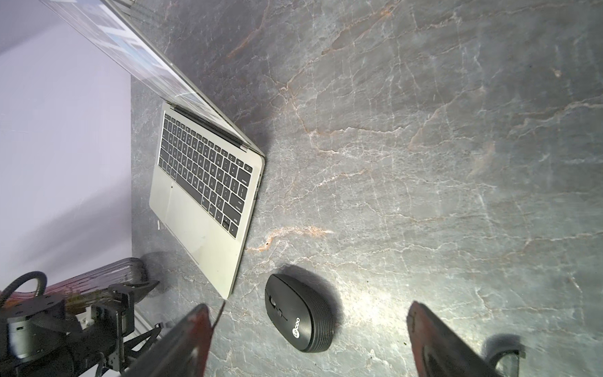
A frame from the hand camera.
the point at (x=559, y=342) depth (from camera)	143 mm
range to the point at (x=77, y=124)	558 mm
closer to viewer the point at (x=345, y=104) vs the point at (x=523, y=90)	the point at (x=523, y=90)
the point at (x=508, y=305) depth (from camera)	158 mm
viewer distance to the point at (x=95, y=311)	397 mm
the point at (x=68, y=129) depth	548 mm
